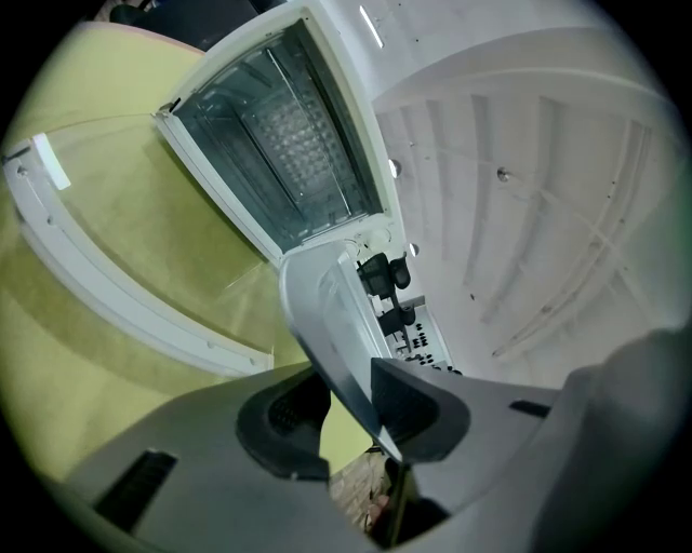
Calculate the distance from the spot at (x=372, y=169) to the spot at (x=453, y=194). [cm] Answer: 478.4
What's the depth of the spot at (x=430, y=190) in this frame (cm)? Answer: 431.4
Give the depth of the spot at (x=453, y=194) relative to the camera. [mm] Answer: 3569
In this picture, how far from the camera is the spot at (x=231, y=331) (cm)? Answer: 19.8
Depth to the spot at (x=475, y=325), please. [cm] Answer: 451.3
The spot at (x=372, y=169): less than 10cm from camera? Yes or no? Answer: No
